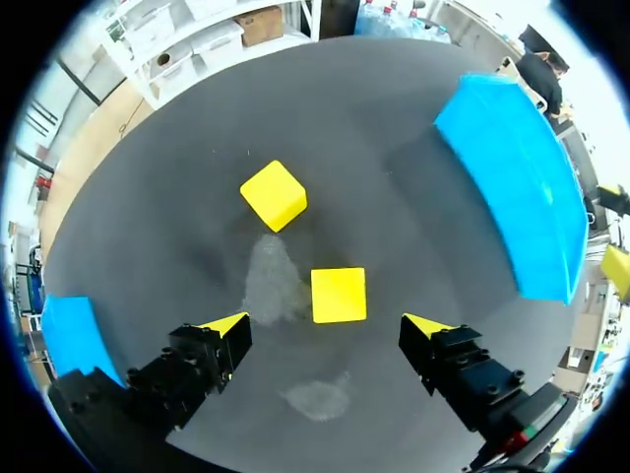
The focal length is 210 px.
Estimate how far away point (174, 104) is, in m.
0.153
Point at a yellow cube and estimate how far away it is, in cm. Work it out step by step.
Pixel: (340, 294)
Endpoints: (311, 296), (366, 294)
Apparent size = √((366 - 311)² + (296 - 294)²) = 55 px
Actual size ≈ 3.1 cm
Depth = focal length × actual size / apparent size = 210 × 3.1 / 55 = 11.8 cm
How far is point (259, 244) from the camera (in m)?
0.143
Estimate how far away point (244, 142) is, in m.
0.152
